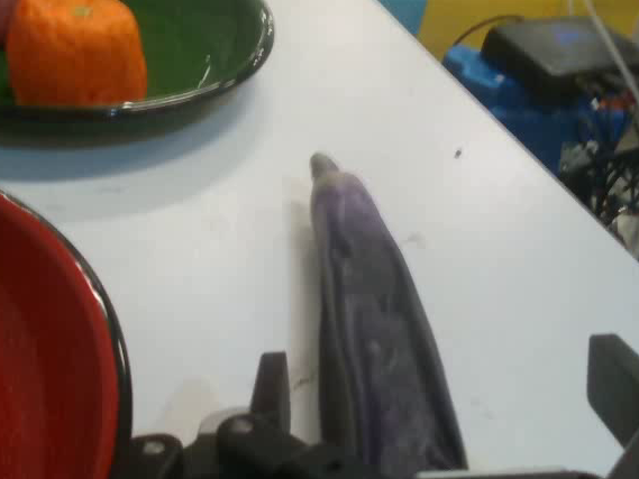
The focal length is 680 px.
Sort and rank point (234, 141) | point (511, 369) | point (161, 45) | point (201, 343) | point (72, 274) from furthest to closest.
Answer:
point (161, 45) > point (234, 141) > point (511, 369) > point (201, 343) > point (72, 274)

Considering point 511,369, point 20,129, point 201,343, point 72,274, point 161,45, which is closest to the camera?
point 72,274

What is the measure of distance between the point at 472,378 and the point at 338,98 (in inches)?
8.13

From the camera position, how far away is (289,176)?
1.128 ft

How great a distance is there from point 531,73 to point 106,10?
0.731m

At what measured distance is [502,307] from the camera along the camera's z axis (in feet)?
0.992

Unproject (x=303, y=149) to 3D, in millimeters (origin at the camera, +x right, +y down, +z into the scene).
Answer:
(-8, -48, 365)

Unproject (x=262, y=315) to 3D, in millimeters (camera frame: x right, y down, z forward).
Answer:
(-23, 31, 271)

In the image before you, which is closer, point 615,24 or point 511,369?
point 511,369

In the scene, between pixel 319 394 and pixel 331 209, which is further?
pixel 331 209

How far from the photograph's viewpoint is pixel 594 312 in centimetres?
31.1

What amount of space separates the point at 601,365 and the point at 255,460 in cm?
9.1

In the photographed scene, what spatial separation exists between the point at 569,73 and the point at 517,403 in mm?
764

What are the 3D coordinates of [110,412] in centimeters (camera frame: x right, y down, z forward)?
(-6.0, 5.0, 19.4)

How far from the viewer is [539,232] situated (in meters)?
0.349

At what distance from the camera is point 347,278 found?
0.831 feet

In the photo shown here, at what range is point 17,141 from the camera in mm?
323

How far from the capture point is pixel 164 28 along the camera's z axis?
42.5cm

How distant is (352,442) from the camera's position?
0.686 ft

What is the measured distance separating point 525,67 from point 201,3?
63.1cm

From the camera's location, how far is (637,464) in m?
0.108

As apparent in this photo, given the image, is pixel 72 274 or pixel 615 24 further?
pixel 615 24

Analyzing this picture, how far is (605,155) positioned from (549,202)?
37.2 centimetres
